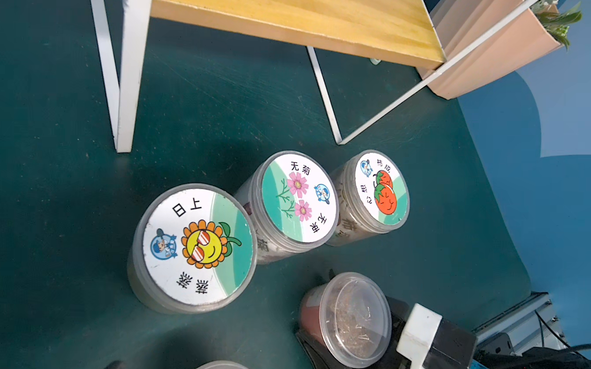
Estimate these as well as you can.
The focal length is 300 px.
* **the spot at (566, 223) z-depth:** 58 centimetres
* **the spot at (463, 274) distance from the spot at (530, 159):** 29 centimetres
* **the spot at (463, 274) vs the spot at (574, 47) farther:** The spot at (574, 47)
* **far object the spot at (483, 211) vs the spot at (376, 305):** The spot at (483, 211)
* **camera-to-spot at (530, 159) distance:** 61 centimetres
* **measured distance the spot at (376, 305) to the spot at (574, 47):** 60 centimetres
* **distance from camera to the spot at (70, 322):** 20 centimetres
